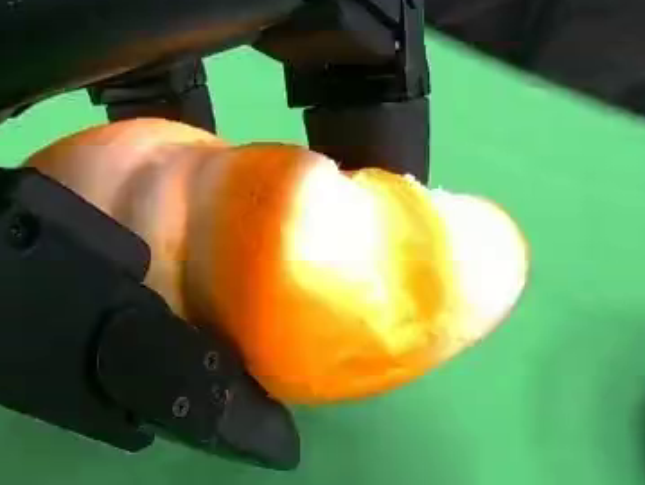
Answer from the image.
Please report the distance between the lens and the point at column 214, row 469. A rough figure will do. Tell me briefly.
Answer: Somewhere near 181 mm.
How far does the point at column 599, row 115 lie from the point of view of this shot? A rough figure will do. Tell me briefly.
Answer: Around 470 mm.
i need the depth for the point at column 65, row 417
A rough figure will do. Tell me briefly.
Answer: Roughly 87 mm.
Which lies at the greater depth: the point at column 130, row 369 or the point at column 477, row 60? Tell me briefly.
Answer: The point at column 477, row 60, by depth.
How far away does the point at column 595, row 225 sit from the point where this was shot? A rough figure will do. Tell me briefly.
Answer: 340 mm from the camera.
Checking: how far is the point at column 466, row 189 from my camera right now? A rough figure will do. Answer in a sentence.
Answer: Its depth is about 338 mm.
